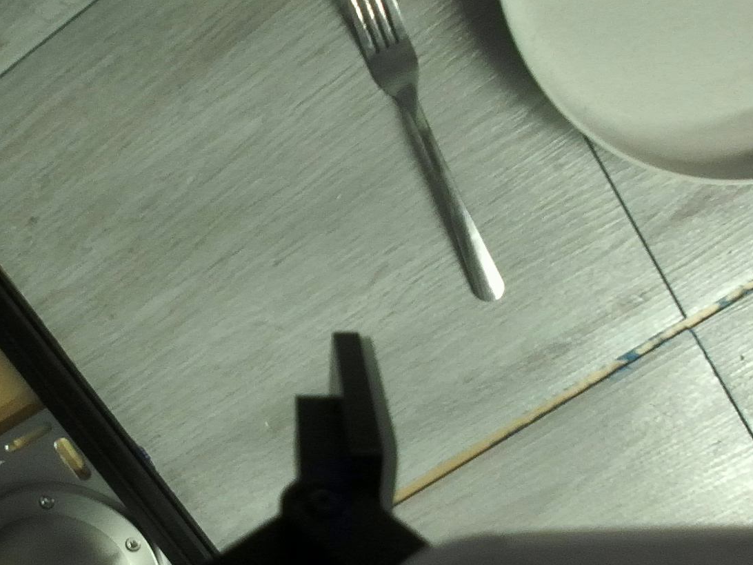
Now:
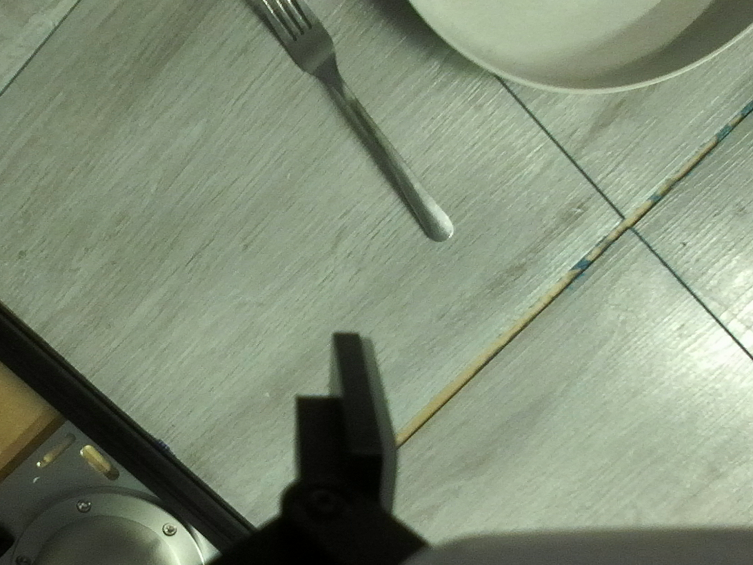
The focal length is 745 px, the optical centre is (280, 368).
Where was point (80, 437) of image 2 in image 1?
[56, 427]
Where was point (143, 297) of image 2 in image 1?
[154, 294]
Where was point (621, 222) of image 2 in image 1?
[681, 320]
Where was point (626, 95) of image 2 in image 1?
[719, 188]
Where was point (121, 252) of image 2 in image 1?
[141, 240]
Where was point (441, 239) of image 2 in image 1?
[487, 298]
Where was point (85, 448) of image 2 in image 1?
[60, 440]
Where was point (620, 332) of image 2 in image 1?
[652, 435]
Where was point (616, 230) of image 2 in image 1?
[673, 328]
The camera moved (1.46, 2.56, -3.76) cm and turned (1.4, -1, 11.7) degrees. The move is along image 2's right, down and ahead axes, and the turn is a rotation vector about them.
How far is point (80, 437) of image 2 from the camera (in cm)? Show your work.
In image 1: (56, 427)
Lens distortion: small
Corrected for the turn = (56, 427) rotated by (-1.4, 1, -11.7) degrees = (88, 488)
Disparity in y = 488 - 437 = 51 px
Pixels from centre = 488 - 368 = 120 px
Depth = (focal length × move down - pixels from centre × move ahead) / disparity = (745 × 2.56 - 120 × (-3.76)) / 51 = (1907.2 - (-451.2)) / 51 = 2358.4 / 51 = 46.2 cm
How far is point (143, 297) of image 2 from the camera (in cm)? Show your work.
In image 1: (154, 294)
Lens distortion: small
Corrected for the turn = (154, 294) rotated by (-1.4, 1, -11.7) degrees = (157, 338)
Disparity in y = 338 - 297 = 41 px
Pixels from centre = 338 - 368 = -30 px
Depth = (focal length × move down - pixels from centre × move ahead) / disparity = (745 × 2.56 - (-30) × (-3.76)) / 41 = (1907.2 - 112.8) / 41 = 1794.4 / 41 = 43.8 cm
